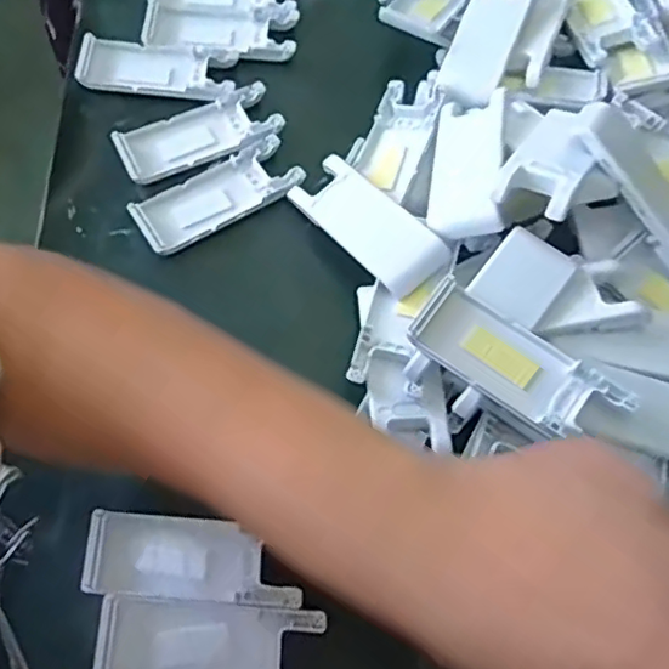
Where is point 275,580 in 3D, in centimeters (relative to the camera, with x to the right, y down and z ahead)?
(-3.0, 12.0, 32.8)

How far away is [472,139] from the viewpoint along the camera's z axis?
406 millimetres

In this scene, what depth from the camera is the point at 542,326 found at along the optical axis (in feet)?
1.20

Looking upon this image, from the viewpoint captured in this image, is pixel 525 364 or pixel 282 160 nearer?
pixel 525 364

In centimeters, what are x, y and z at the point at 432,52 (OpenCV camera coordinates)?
(6.4, -18.9, 47.0)

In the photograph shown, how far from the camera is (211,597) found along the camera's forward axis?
327 mm

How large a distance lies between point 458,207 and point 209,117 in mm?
175

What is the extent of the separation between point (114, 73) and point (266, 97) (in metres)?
0.10

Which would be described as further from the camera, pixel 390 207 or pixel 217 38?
pixel 217 38

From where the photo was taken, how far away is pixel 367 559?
0.661 feet

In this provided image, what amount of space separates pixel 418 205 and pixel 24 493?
10.65 inches

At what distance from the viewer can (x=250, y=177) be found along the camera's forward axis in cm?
42.7

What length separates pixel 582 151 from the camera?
0.38 m

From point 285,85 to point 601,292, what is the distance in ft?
0.78

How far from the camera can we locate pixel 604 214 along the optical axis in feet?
1.39

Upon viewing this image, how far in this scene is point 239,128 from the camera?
44.1 cm

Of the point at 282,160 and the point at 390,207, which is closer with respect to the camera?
the point at 390,207

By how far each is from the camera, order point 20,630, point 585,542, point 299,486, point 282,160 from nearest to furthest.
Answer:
point 585,542
point 299,486
point 20,630
point 282,160

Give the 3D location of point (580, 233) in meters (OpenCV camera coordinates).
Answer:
(0.140, -0.058, 0.420)

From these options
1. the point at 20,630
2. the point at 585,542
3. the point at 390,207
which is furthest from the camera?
the point at 390,207

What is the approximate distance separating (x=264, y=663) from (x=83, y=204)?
0.916 feet

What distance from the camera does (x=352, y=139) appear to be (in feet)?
1.45

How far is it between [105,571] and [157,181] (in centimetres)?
23.3
